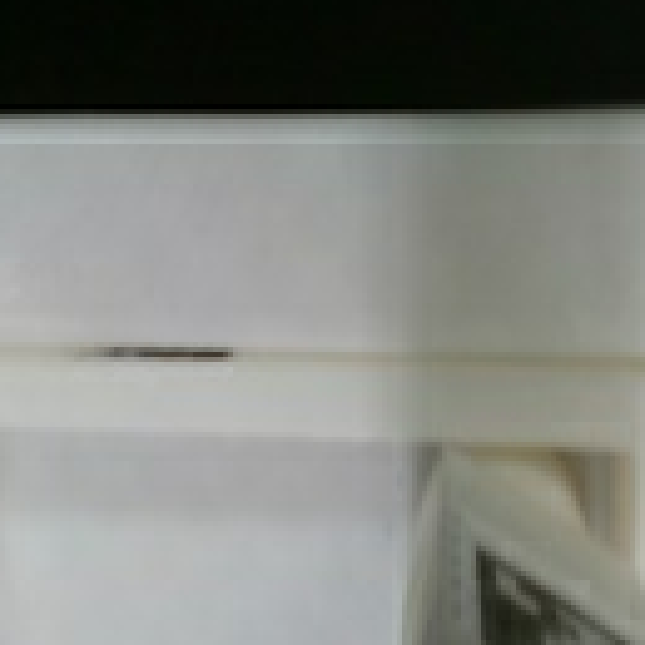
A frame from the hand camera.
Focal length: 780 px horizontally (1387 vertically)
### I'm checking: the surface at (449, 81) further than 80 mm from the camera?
yep

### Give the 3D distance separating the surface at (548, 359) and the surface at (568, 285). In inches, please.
0.3 in

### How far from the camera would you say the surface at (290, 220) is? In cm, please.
12.0 cm

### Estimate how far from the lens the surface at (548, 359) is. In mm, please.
115 mm

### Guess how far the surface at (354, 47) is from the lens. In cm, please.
14.3 cm

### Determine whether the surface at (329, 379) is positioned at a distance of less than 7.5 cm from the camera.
nope

